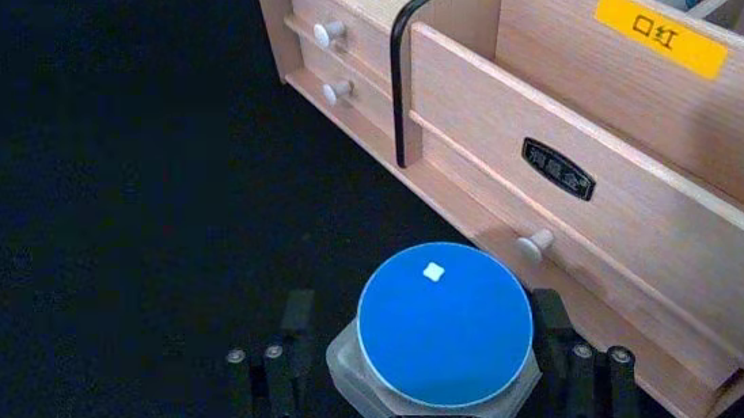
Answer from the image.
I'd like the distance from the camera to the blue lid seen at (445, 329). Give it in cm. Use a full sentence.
Seen from the camera, the blue lid seen at (445, 329) lies at a depth of 16.0 centimetres.

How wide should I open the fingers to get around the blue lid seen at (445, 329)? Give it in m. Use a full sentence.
The span of the blue lid seen at (445, 329) from edge to edge is 0.053 metres.

